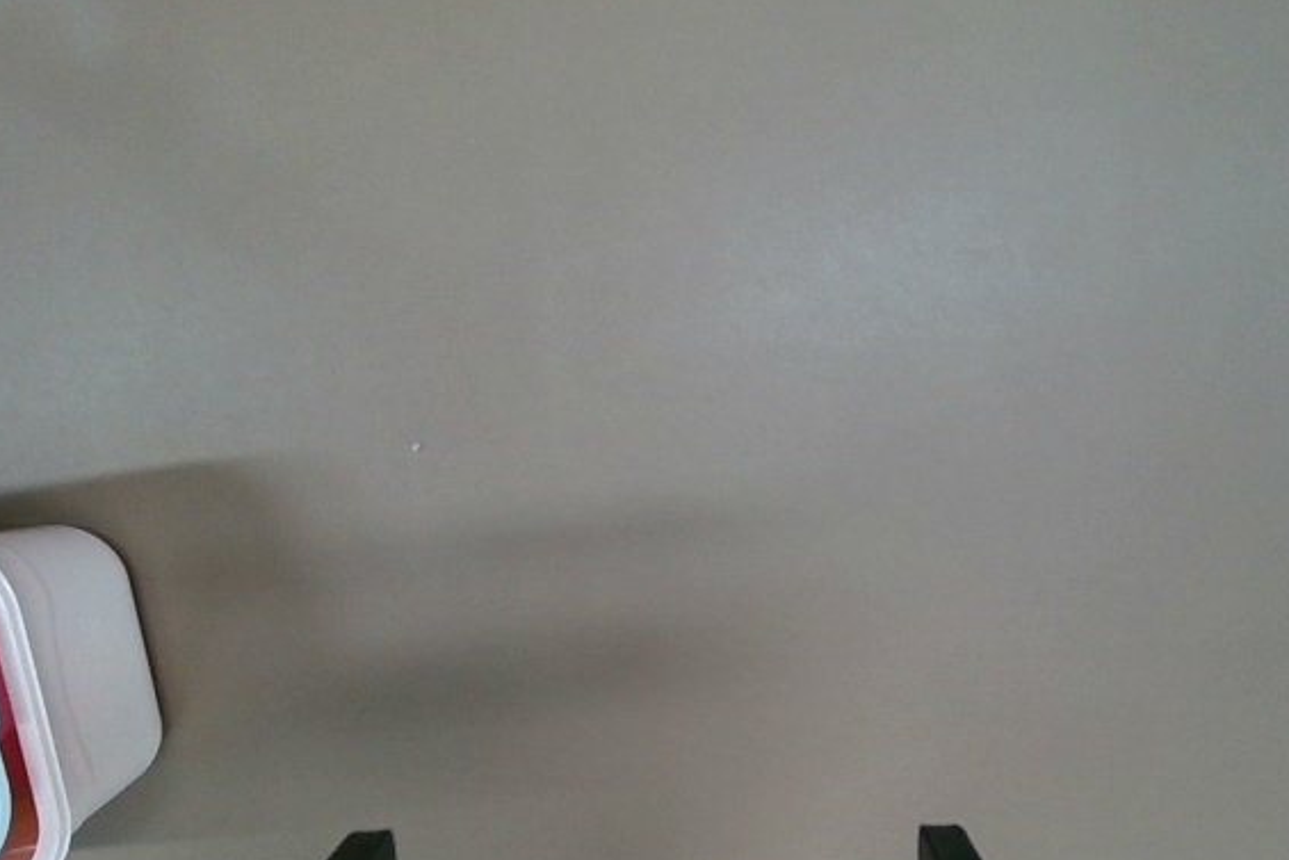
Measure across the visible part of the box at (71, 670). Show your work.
Physical size ~ 20.6 cm
Edges: (71, 528), (71, 838)
Size in pixels = 838 - 528 = 310 px
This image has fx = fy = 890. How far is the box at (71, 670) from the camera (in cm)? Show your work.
Distance from the camera = focal length * physical size / size in pixels = 890 * 20.6 / 310 = 59.1 cm
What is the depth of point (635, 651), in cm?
63.2
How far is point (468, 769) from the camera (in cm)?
65.1
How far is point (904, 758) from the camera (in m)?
0.639
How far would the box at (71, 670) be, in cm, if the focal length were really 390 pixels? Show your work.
Distance from the camera = focal length * physical size / size in pixels = 390 * 20.6 / 310 = 25.9 cm
